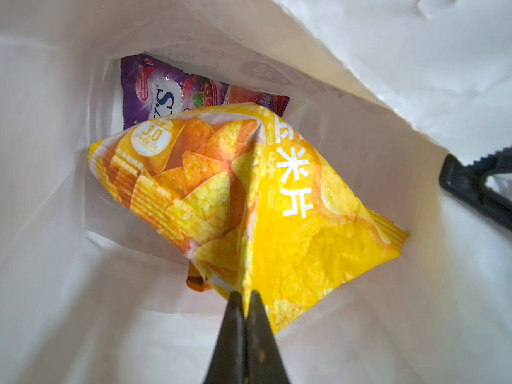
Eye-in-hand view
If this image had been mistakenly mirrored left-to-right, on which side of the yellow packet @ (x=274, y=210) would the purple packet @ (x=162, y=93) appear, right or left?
right
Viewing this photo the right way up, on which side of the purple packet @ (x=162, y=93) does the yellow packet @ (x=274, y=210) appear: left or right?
right
